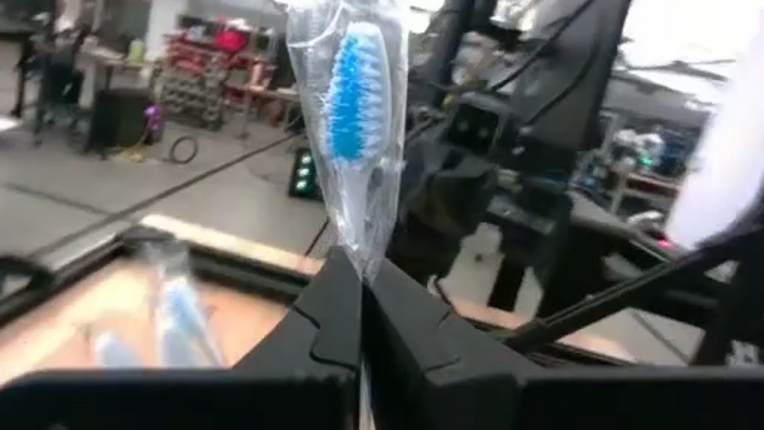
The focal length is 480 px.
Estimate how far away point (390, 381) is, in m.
0.077
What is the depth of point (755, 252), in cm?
51.3
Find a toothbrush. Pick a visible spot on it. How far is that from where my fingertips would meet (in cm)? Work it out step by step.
Where the fingertips would meet: pixel (357, 269), depth ≈ 11.0 cm
Toothbrush: pixel (356, 108), depth ≈ 10.5 cm
Forward = object depth - fingertip depth = 10.5 - 11.0 = -0.5 cm
Right of the fingertips ≈ -0.1 cm
Down from the fingertips ≈ -3.6 cm
Straight-line distance = sqrt(forward^2 + right^2 + down^2) = sqrt((-0.5)^2 + (-0.1)^2 + (-3.6)^2) = 3.6 cm
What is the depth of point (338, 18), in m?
0.109
